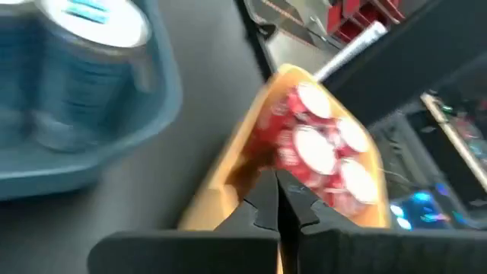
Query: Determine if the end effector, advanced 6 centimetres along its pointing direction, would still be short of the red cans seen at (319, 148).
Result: yes
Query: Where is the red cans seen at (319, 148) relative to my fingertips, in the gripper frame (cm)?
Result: right 6.0 centimetres, down 3.8 centimetres, forward 12.5 centimetres
